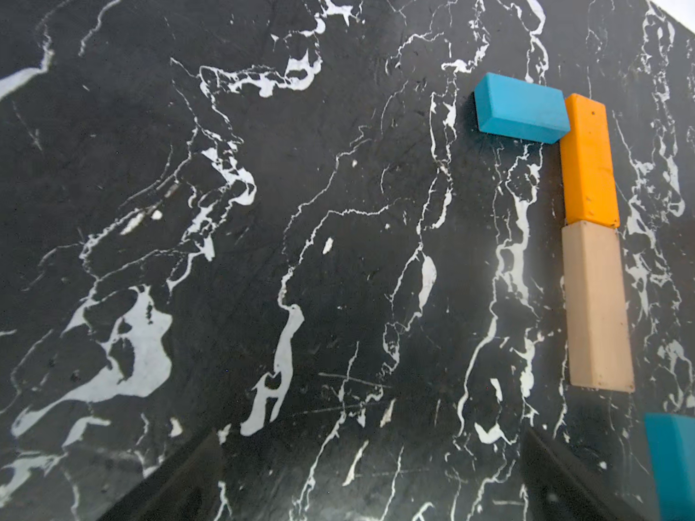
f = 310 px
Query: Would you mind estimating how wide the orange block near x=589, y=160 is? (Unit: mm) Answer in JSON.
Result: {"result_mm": 33}
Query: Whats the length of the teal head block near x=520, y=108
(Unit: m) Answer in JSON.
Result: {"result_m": 0.063}
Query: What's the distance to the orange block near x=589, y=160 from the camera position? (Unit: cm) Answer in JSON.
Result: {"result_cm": 20.0}
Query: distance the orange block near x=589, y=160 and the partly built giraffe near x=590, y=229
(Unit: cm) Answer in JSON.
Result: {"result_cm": 4.7}
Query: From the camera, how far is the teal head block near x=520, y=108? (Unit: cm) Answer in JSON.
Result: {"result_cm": 19.1}
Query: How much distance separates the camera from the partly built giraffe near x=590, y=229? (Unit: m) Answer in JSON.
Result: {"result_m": 0.185}
